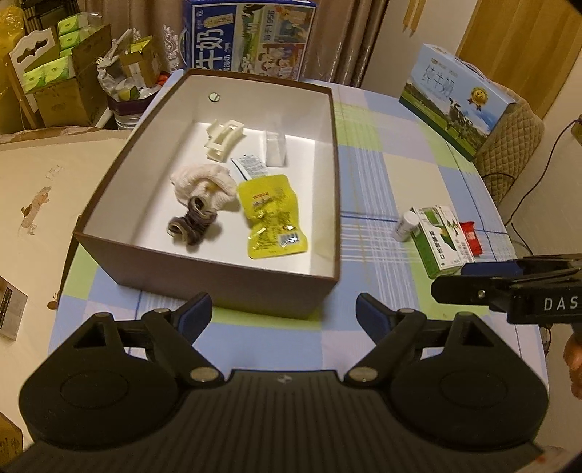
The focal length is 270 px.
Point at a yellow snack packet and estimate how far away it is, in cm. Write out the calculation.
Position in the image: (267, 197)
Edges: (266, 176), (279, 255)
Size in the image = √((279 - 266)² + (255 - 176)²) = 80 px
Real size ≈ 10.4 cm
Depth = focal length · real size / size in the image = 270 · 10.4 / 80 = 35.1 cm
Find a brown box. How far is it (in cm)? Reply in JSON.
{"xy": [122, 224], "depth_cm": 28.9}
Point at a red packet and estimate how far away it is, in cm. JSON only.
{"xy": [467, 225], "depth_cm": 41.1}
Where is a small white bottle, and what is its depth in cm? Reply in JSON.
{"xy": [409, 222], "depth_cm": 36.2}
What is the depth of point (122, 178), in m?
0.27
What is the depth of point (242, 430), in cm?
4.2
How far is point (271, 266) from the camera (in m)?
0.34
